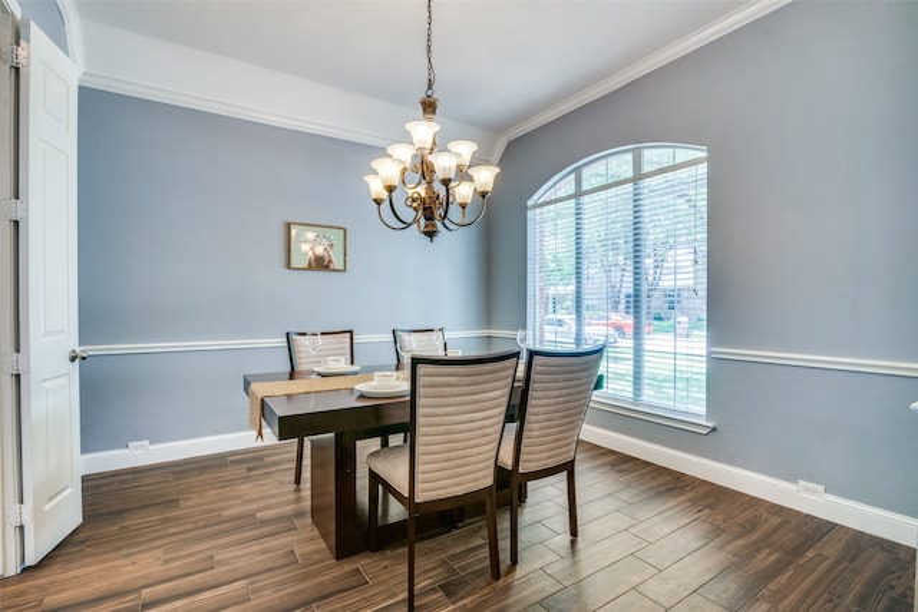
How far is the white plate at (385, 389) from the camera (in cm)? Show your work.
Opposite edges: (354, 389), (409, 389)
Real span ≈ 25.2 cm
Span in pixels = 409 − 354 = 55 px
Focal length ≈ 440 px
Distance from the camera = focal length × real span ÷ span in pixels = 440 × 25.2 ÷ 55 = 201.6 cm
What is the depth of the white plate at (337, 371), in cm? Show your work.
Opposite edges: (314, 371), (360, 369)
Real span ≈ 26.9 cm
Span in pixels = √((360 − 314)² + (371 − 369)²) = 46 px
Distance from the camera = focal length × real span ÷ span in pixels = 440 × 26.9 ÷ 46 = 257.3 cm
